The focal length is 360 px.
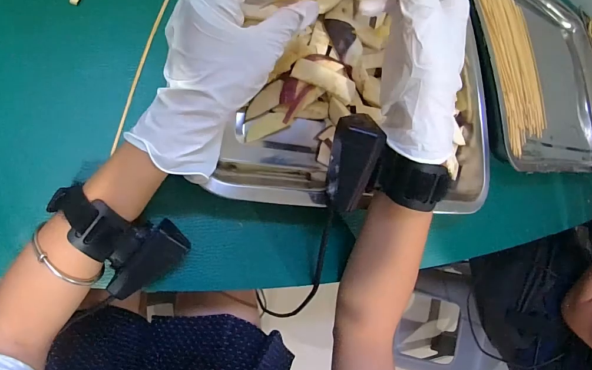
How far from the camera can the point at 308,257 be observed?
1.117 ft

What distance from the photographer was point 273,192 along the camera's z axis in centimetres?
28.6

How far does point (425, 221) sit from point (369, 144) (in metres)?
0.09

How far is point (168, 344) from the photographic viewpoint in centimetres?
42.8

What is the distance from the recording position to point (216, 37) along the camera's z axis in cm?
19.1

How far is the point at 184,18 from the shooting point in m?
0.19

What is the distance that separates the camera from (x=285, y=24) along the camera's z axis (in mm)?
212

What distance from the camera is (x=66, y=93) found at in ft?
0.85

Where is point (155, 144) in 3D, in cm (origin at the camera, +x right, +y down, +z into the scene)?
(-8.4, -2.4, 20.8)

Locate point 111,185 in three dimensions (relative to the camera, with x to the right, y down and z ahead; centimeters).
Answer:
(-11.6, 0.2, 21.0)

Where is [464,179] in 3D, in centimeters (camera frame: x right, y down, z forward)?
(20.6, -0.1, 40.6)

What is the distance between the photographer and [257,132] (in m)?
0.32

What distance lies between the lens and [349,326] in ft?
1.04
